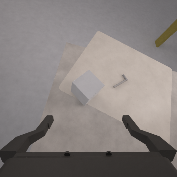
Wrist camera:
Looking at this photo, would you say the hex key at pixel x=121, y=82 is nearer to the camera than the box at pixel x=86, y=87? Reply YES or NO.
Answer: NO
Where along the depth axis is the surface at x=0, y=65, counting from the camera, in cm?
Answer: 100.9
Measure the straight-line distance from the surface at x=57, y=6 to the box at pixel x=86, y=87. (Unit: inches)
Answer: 75.8
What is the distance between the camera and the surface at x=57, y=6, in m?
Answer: 1.582
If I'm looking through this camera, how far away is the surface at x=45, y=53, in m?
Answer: 1.179
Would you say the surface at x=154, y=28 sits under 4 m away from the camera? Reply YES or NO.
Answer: YES
